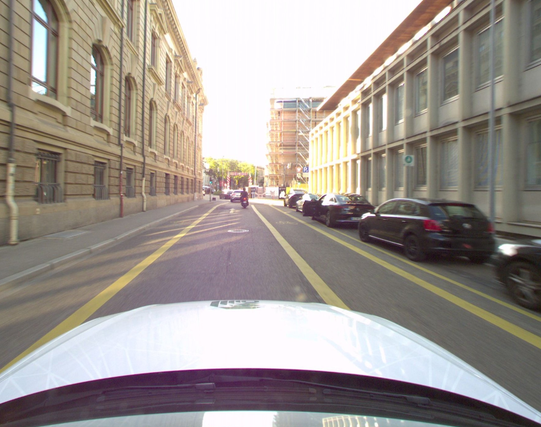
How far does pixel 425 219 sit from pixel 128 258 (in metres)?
6.68

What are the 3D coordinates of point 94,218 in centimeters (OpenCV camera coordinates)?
(-702, 23, 1106)

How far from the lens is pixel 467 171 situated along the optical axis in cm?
1248

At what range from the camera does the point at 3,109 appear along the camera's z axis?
6209 mm

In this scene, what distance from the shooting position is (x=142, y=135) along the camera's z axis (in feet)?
55.8

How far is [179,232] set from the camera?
10.7 metres

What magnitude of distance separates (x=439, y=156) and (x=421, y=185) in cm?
217

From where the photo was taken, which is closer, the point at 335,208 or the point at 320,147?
the point at 335,208

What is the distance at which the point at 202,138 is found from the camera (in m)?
42.5

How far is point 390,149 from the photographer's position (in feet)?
59.7

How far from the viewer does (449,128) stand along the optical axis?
1305 centimetres

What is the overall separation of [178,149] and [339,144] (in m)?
15.1

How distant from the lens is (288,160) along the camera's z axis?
5675cm

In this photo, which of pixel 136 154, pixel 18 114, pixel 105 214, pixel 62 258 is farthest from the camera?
pixel 136 154

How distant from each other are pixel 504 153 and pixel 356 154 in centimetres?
1242

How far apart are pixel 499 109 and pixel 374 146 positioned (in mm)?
9476

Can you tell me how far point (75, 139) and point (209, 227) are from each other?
592cm

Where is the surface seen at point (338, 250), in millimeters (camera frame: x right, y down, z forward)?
(1687, 912, 8144)

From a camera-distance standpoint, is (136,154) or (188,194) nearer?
(136,154)

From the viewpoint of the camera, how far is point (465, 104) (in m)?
12.3

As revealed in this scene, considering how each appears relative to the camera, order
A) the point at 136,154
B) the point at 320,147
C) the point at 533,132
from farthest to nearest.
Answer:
1. the point at 320,147
2. the point at 136,154
3. the point at 533,132

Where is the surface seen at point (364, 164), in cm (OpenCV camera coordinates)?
(646, -350, 2210)

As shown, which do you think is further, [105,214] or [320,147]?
[320,147]
